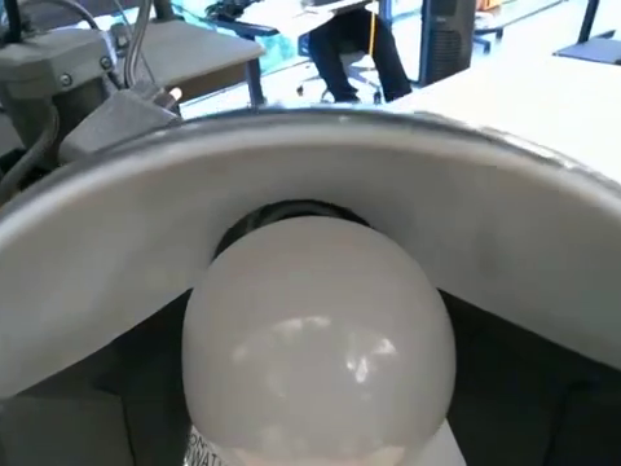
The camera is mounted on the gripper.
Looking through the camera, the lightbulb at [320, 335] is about 71 millimeters away.
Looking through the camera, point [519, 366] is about 69 millimeters away.
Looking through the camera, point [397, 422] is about 69 millimeters away.
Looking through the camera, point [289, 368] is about 69 millimeters away.
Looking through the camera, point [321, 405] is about 68 millimeters away.
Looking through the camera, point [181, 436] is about 80 millimeters away.
